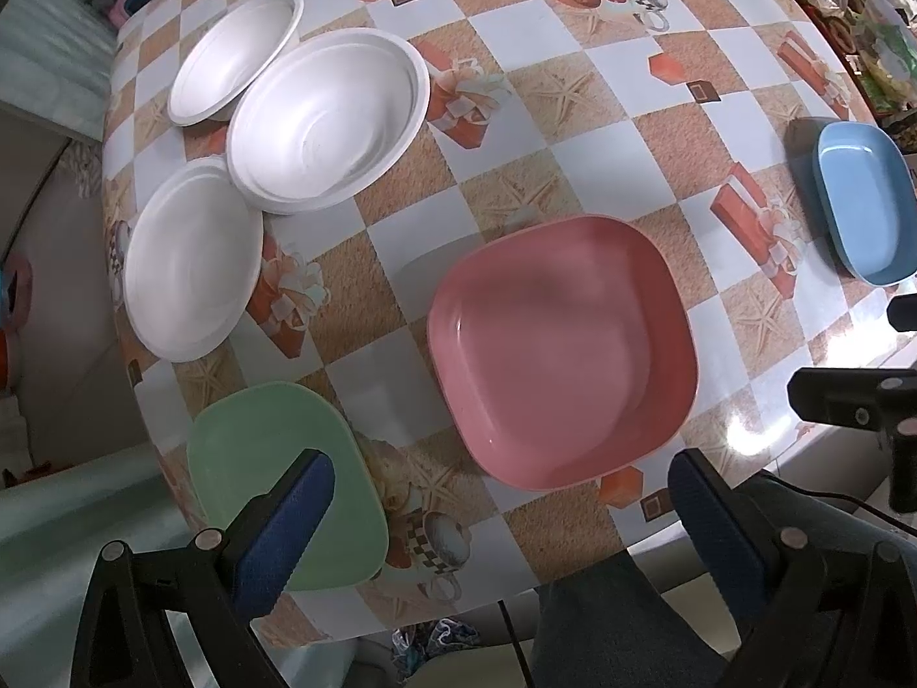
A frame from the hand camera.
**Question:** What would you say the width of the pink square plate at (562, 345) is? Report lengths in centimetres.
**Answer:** ~15.2 centimetres

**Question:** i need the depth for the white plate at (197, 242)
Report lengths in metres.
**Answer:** ~0.230 metres

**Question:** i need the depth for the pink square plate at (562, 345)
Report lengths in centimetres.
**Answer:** ~24.2 centimetres

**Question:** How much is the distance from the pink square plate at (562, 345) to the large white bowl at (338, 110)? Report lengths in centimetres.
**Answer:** ~22.9 centimetres

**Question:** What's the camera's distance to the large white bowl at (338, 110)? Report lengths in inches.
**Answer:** ~9.4 inches

